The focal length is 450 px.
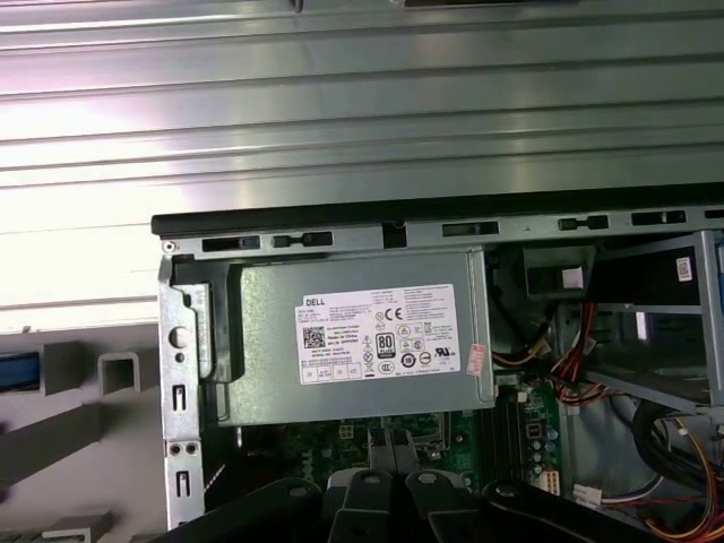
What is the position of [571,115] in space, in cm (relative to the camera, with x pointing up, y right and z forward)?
(14.2, 18.4, 38.9)

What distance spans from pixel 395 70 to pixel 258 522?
379mm

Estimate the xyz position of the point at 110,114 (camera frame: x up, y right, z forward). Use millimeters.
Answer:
(140, -217, 382)

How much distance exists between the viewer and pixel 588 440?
0.369 m

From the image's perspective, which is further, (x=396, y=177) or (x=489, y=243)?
(x=396, y=177)

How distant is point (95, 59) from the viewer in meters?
0.384

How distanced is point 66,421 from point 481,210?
32.3 centimetres

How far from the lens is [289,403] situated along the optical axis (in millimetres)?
214

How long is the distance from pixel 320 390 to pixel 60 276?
289mm

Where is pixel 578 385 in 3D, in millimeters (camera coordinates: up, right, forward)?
(-77, 156, 319)

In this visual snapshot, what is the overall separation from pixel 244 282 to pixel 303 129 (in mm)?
212

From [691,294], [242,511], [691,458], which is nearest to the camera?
[242,511]

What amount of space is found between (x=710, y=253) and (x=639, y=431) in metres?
0.162

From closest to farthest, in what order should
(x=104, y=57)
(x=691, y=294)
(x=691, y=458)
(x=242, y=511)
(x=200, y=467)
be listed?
1. (x=242, y=511)
2. (x=200, y=467)
3. (x=691, y=294)
4. (x=691, y=458)
5. (x=104, y=57)

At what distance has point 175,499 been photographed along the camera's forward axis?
0.642 ft

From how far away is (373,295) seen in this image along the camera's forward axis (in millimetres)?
217

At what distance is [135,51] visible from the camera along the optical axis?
0.385 m

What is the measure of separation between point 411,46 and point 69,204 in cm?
32.4

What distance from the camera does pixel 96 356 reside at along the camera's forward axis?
14.41 inches

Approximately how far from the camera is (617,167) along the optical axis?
0.387 m

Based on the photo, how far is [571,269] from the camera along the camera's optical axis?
0.734 feet

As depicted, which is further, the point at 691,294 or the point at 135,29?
the point at 135,29

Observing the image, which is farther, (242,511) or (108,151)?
(108,151)
